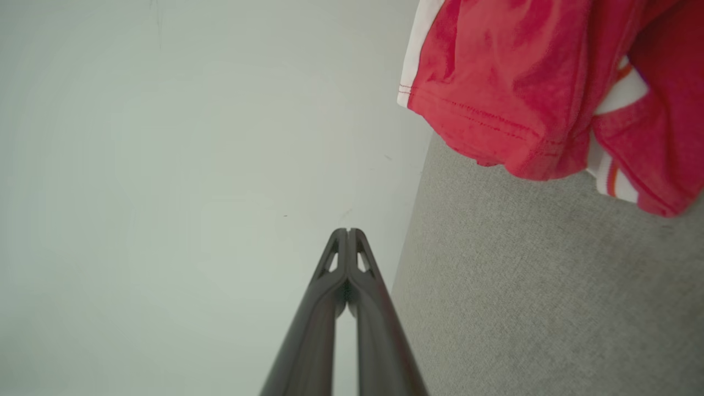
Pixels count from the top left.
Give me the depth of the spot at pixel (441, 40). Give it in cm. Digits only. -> 15.1
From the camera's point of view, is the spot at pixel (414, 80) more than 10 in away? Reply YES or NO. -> NO
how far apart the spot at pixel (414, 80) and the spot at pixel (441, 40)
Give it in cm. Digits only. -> 2.8
